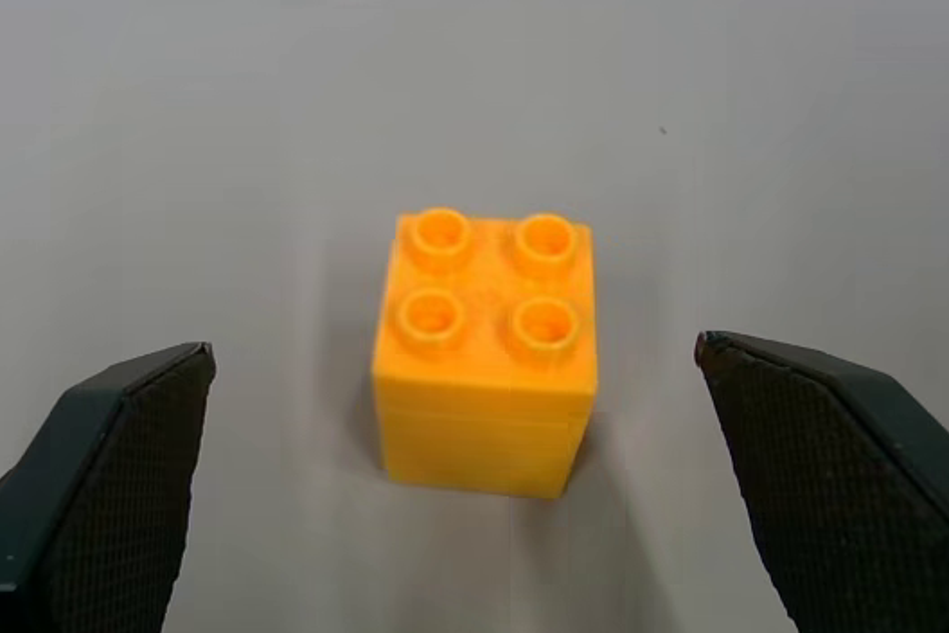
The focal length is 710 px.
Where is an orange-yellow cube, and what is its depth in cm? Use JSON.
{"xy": [486, 371], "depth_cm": 10.6}
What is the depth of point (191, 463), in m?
0.091
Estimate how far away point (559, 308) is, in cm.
10.8
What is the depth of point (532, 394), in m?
0.106
